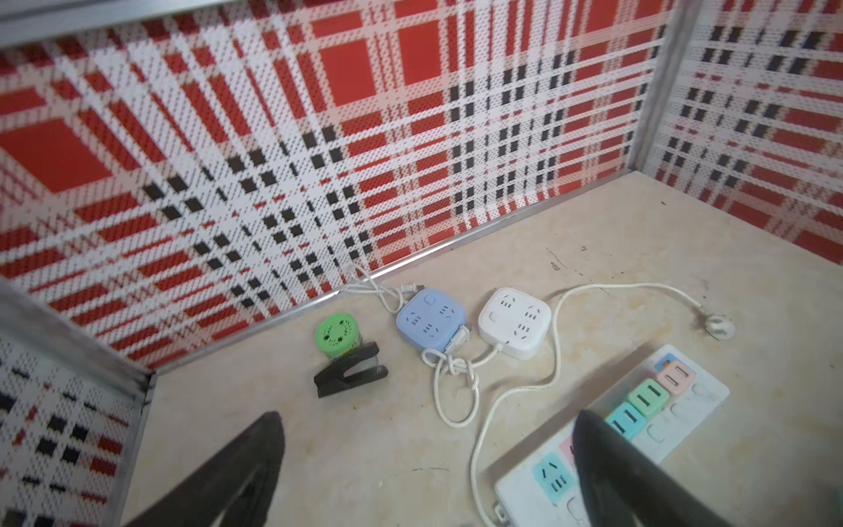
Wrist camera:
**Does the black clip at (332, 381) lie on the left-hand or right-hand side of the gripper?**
Left

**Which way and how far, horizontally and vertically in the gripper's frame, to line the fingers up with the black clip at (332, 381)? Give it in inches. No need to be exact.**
Left 5 inches, down 10 inches

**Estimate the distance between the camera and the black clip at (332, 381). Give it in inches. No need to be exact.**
~17 inches

